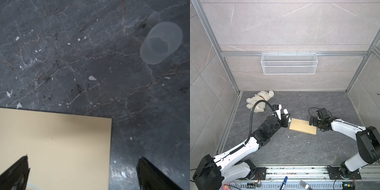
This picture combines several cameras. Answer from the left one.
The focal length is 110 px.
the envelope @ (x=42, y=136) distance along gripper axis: 5 cm
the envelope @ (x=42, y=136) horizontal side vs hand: Left
